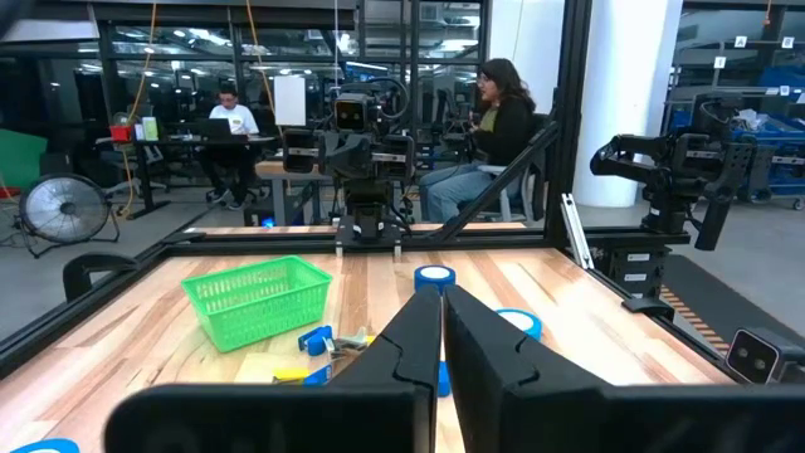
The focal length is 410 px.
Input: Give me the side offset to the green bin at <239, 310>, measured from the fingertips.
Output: 18.7 cm left
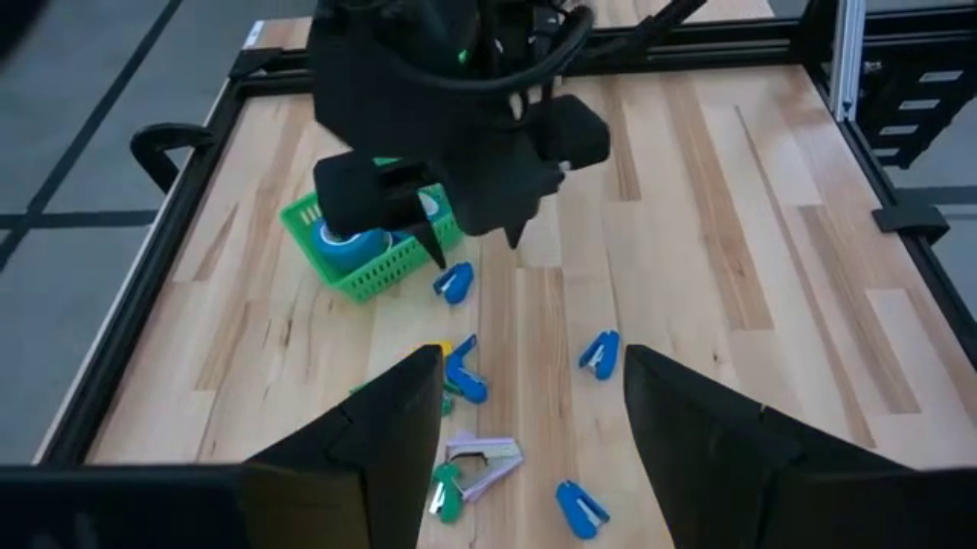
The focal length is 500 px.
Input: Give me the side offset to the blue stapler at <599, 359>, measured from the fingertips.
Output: 7.7 cm right
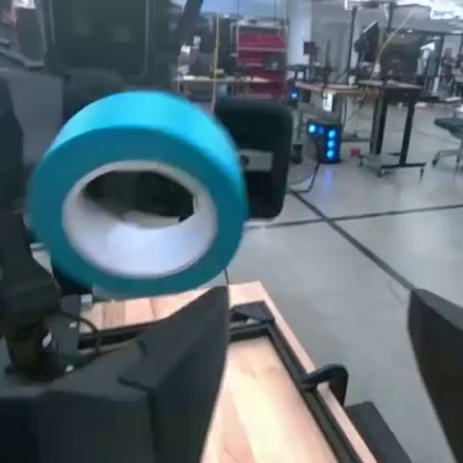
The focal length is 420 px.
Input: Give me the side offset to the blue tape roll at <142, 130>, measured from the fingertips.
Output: 4.7 cm left
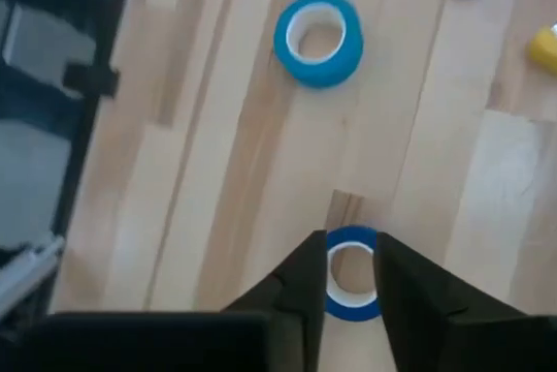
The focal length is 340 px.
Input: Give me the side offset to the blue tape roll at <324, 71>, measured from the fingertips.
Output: 0.7 cm left
